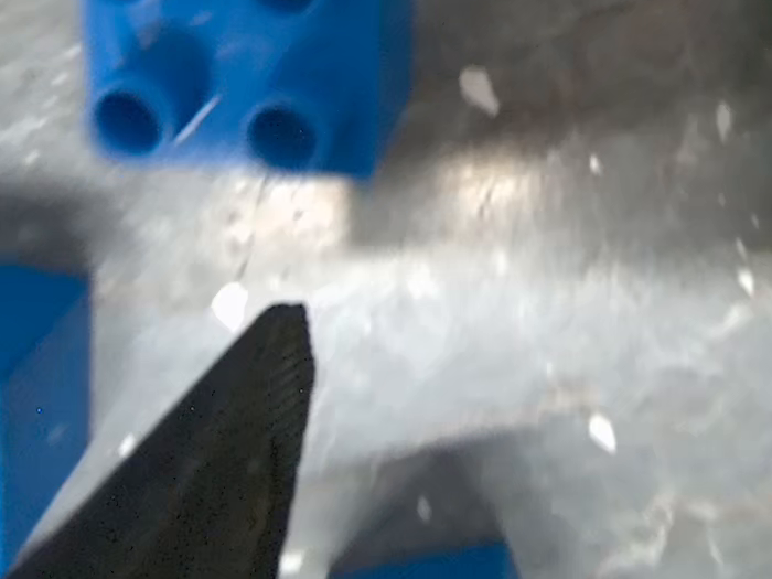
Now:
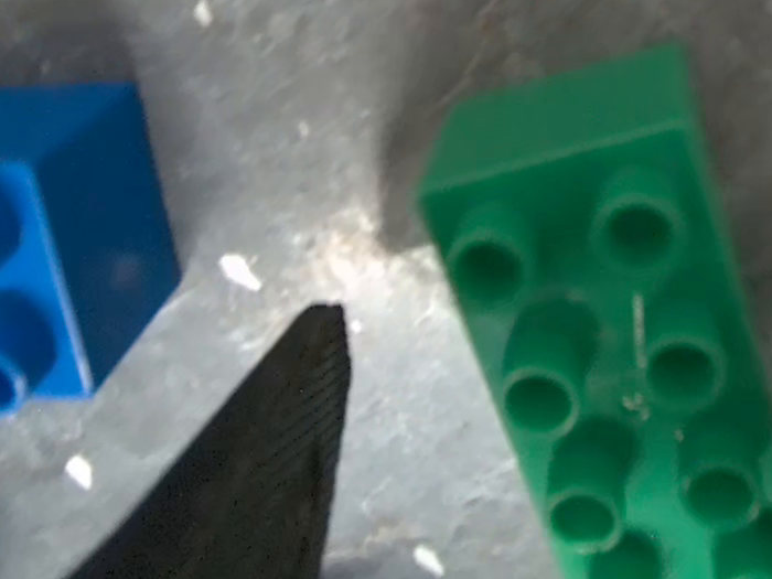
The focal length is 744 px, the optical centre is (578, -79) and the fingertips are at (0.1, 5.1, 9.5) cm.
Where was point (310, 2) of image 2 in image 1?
out of view
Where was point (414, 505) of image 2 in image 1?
[602, 370]
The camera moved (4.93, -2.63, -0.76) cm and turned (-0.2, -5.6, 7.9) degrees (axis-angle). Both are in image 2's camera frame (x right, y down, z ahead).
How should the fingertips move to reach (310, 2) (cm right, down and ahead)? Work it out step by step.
Same point in image 1: out of view, so can't triangulate
Depth by eye ≈ 9.7 cm
Right of the camera = (x - centre x) · depth / focal length = (310 - 578) · 9.7 / 744 = -3.5 cm
Down from the camera = (y - centre y) · depth / focal length = (2 - (-79)) · 9.7 / 744 = 1.1 cm
Offset = (right, down, depth) - fingertips = (-3.5, 1.1, 9.7) - (0.1, 5.1, 9.5) = (-3.6, -4.0, 0.2) cm
Would the fingertips close on that exact spot? no
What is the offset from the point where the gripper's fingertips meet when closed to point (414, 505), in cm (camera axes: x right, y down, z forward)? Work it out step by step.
Same point in image 1: (602, 370)
Lens distortion: small
Without the rotation = (602, 370) rotated by (0.2, 5.6, -7.9) degrees = (737, 359)
Disparity in x = 737 - 414 = 323 px
Pixels from centre = 737 - 578 = 159 px
Depth = (focal length · move right - pixels from centre · move ahead) / disparity = (744 · 4.93 - 159 · (-0.76)) / 323 = (3667.92 - (-120.84)) / 323 = 3788.76 / 323 = 11.7 cm
Right of the camera ≈ -2.6 cm
Down from the camera ≈ 8.6 cm
Offset = (right, down, depth) - fingertips = (-2.6, 8.6, 11.7) - (0.1, 5.1, 9.5) = (-2.7, 3.5, 2.2) cm
Would the fingertips close on that exact spot? no
